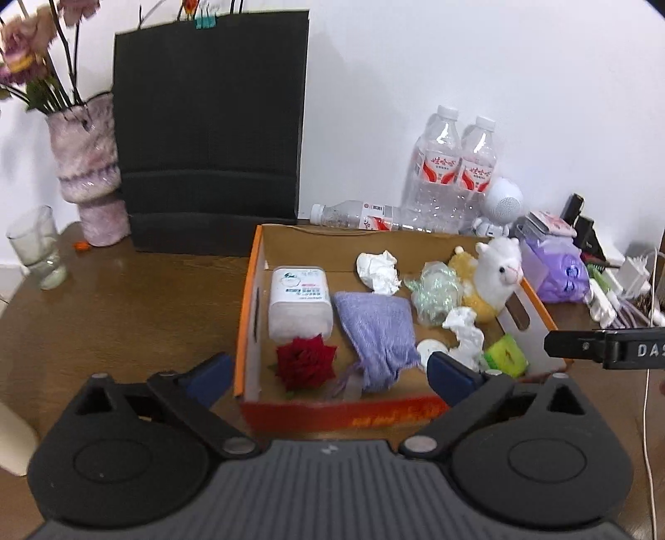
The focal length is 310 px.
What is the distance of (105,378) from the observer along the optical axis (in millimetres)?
77

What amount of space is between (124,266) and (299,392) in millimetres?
314

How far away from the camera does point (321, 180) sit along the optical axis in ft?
1.57

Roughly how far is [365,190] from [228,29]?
12.99 inches

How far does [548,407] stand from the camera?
0.07 metres

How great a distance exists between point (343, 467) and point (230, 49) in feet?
1.19

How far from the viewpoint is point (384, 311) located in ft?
1.04

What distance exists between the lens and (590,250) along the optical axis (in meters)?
0.51

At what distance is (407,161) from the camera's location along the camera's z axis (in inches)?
18.18

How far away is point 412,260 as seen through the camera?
1.344 feet

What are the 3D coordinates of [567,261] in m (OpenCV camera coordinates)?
(0.394, -0.028, 0.407)

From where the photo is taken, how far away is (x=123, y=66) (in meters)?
0.24

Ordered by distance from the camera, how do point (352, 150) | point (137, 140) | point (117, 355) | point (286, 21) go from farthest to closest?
point (352, 150), point (137, 140), point (117, 355), point (286, 21)

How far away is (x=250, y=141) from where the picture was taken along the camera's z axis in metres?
0.32

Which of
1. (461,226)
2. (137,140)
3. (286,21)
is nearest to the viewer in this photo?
(286,21)

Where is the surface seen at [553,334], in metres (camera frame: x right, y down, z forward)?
(0.148, 0.037, 0.165)

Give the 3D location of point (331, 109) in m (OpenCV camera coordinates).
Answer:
(0.001, -0.246, 0.404)

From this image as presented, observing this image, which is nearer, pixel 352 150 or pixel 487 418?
pixel 487 418

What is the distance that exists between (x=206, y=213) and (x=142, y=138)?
0.14 metres

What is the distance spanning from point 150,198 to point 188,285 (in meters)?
0.13

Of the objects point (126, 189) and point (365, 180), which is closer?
point (126, 189)

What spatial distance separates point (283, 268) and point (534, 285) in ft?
1.21

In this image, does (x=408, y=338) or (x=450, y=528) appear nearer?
(x=450, y=528)
